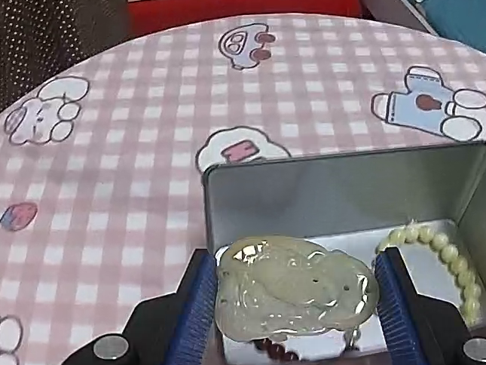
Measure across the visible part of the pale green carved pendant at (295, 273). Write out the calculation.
Real size: about 2.7 cm
Endpoints: (295, 237), (295, 336)
Size in the image = 336 - 237 = 99 px
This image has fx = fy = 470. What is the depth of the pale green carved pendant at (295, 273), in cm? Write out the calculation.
Depth = focal length * real size / size in the image = 470 * 2.7 / 99 = 12.8 cm
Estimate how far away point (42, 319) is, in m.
0.206
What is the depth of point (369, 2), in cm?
137.3
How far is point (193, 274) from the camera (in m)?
0.107
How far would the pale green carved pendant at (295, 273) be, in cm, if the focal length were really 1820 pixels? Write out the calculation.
Depth = focal length * real size / size in the image = 1820 * 2.7 / 99 = 49.6 cm
